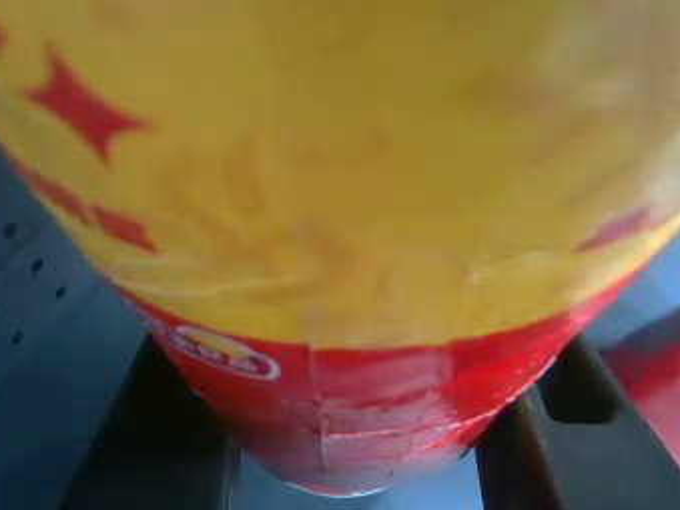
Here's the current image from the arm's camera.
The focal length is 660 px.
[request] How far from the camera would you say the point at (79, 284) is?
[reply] about 26.7 centimetres
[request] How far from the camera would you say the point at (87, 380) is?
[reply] about 26.7 centimetres
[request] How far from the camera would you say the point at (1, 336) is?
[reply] about 24.3 centimetres
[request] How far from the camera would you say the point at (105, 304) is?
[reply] about 27.6 centimetres
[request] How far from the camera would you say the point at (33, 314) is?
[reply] about 25.2 centimetres
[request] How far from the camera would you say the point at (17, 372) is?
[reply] about 25.9 centimetres
